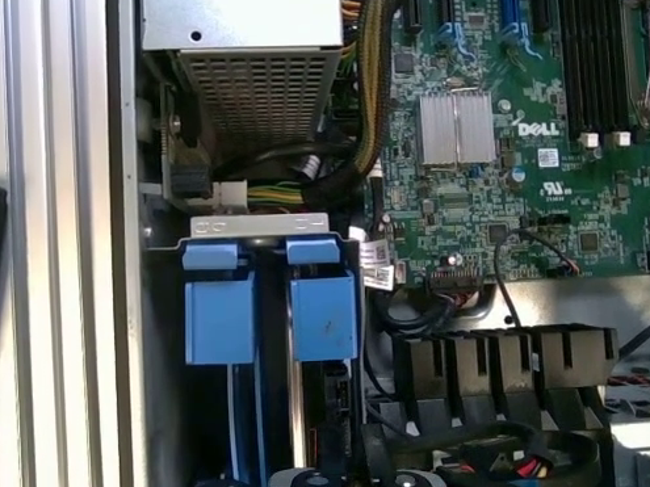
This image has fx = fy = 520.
How far is the silver power supply box @ (242,12) from where the picture was taken?
157 mm.
Could you check if the surface at (99,281) is closer to the camera than 100 mm? Yes or no?
No.
Distance of the surface at (219,397) from the lens?
192 mm.
distance camera the disk @ (300,416)
171 mm.
I want to know how far the surface at (348,386) is from the surface at (382,101).
127 mm.
Where along the depth axis is the surface at (348,386), counting from the camera?
171 mm.
depth from camera for the surface at (33,395)
304 mm.
What's nearer the camera in this picture, the surface at (382,101) or the surface at (191,285)?
The surface at (191,285).
